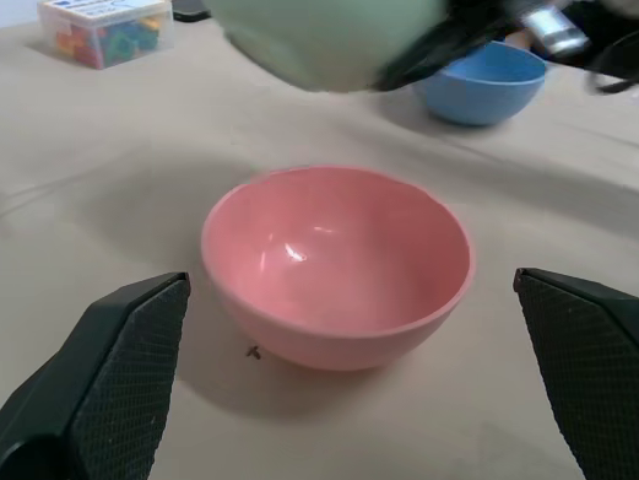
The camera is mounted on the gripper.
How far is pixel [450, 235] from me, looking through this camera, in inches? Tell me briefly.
Maybe 10.1 in.
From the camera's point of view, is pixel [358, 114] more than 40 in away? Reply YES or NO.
NO.
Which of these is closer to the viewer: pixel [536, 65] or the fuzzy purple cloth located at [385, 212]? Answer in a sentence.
I don't see a fuzzy purple cloth.
